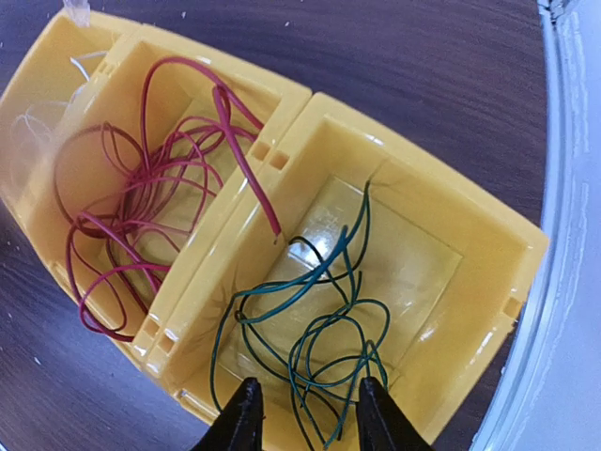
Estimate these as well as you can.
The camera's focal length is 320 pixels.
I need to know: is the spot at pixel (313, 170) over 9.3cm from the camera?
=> yes
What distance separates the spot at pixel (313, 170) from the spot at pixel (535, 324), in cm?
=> 21.9cm
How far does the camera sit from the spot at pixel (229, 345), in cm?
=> 19.0cm
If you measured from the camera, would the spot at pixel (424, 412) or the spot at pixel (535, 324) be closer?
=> the spot at pixel (424, 412)
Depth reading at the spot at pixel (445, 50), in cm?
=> 20.5cm
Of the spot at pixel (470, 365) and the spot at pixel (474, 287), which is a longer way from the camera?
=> the spot at pixel (474, 287)
